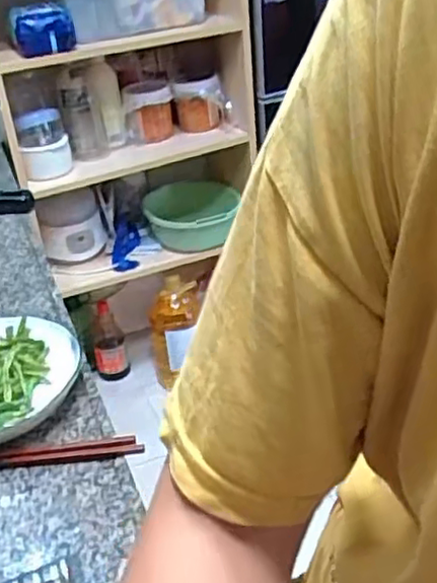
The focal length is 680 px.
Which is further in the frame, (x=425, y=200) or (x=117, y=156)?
(x=117, y=156)

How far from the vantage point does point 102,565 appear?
1.928 feet

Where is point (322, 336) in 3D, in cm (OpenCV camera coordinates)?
(3.8, 1.7, 25.1)

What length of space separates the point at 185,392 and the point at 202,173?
1.67 meters

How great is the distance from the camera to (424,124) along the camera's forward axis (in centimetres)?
20.8

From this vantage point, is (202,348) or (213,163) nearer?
(202,348)

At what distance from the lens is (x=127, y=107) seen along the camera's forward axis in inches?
71.42

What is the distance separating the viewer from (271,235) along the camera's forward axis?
0.839 ft

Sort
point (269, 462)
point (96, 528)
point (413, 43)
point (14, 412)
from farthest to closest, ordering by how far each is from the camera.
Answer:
point (14, 412) > point (96, 528) > point (269, 462) > point (413, 43)

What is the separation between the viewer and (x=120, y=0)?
159.9 centimetres

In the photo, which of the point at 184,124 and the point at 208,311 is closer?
the point at 208,311

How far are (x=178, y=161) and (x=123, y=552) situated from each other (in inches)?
53.40

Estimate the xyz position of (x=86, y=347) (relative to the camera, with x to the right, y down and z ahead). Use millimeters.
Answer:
(-411, 174, 2081)

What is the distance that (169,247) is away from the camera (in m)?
1.91

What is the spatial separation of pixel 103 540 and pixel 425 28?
535mm

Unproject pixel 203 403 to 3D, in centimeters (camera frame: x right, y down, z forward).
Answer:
(-0.7, 4.9, 29.7)

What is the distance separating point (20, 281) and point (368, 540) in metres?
0.78

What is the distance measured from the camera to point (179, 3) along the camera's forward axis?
1.72m

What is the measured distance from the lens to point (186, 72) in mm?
1824

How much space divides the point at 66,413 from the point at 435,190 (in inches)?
24.43

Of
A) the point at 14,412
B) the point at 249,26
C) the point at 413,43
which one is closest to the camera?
the point at 413,43

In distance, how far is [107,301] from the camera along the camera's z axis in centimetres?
206.3

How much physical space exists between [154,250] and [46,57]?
604 millimetres
